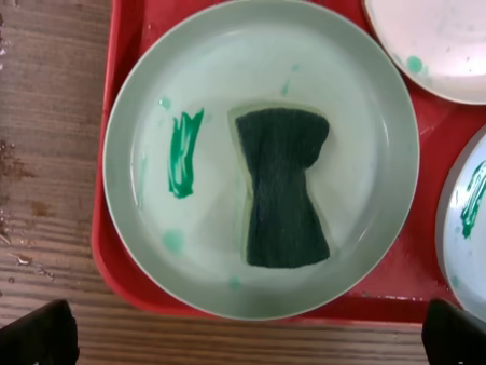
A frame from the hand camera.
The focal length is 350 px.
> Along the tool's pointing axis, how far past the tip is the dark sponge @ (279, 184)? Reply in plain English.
108 millimeters from the fingertips.
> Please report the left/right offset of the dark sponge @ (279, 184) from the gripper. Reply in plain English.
Close to 17 millimeters right.
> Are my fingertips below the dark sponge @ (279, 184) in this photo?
Yes.
